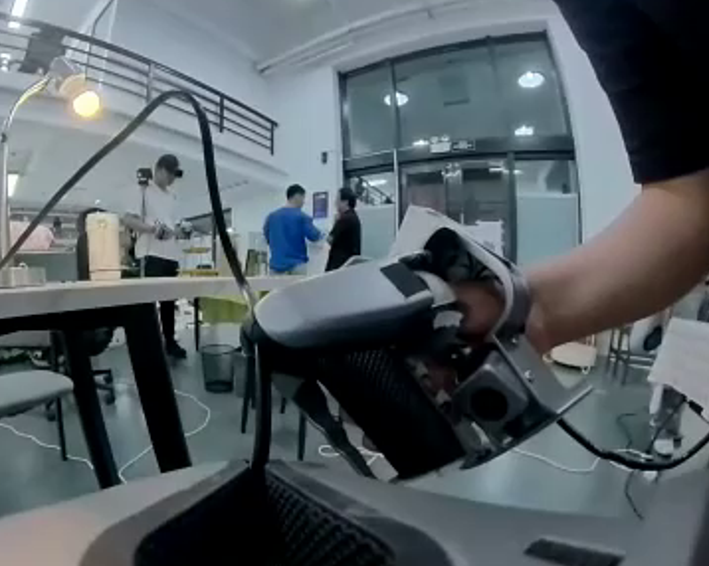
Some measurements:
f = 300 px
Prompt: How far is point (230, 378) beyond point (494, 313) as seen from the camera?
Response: Around 5.2ft.

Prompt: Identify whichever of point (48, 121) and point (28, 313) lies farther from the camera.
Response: Point (48, 121).

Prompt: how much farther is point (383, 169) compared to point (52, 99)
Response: Around 9.9ft.

